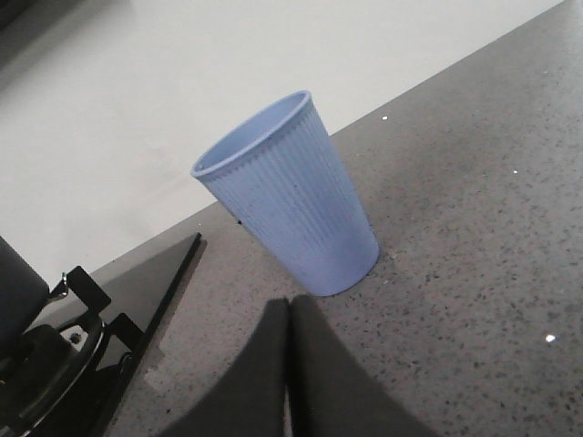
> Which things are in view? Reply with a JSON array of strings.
["blue cup", "speckled countertop", "black object at the left", "pale wall", "dark blurry shape at the bottom edge"]
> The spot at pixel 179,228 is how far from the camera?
58.9 centimeters.
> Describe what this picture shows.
A ribbed blue cup stands on a speckled grey countertop, seen at a tilt, with a black object on a dark surface at the left and a pale wall behind.
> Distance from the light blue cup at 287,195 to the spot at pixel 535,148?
16.1 centimeters.
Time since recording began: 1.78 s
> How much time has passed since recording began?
1.78 s
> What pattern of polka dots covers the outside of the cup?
No polka dots; it has vertical ridges.
